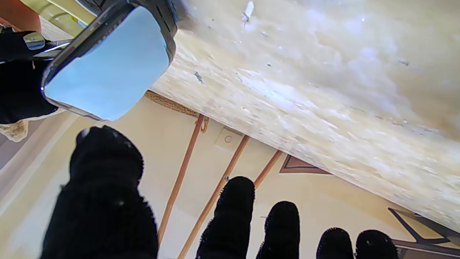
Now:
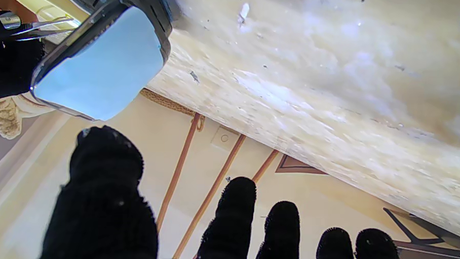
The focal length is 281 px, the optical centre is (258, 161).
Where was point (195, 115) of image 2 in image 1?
[199, 116]
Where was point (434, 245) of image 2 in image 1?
[439, 245]
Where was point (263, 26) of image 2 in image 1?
[267, 24]
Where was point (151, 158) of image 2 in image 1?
[154, 160]
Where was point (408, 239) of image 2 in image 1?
[413, 239]
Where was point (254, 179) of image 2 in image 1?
[257, 179]
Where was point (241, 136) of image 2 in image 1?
[244, 137]
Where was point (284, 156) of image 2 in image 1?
[288, 156]
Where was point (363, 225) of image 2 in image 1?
[365, 226]
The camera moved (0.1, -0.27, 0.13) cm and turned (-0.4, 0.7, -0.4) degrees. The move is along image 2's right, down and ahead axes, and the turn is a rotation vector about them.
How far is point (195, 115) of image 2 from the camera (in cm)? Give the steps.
Same point in image 1: (199, 116)
Lens distortion: small
Without the rotation = (199, 116) rotated by (0.4, -0.7, 0.4) degrees = (196, 113)
Disparity in y = 113 - 115 = -2 px, too small to triangulate
Depth: about 56.0 cm
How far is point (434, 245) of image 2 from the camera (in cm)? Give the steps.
Same point in image 1: (439, 245)
Lens distortion: small
Without the rotation = (439, 245) rotated by (0.4, -0.7, 0.4) degrees = (433, 243)
Disparity in y = 243 - 245 = -2 px, too small to triangulate
Depth: about 46.0 cm
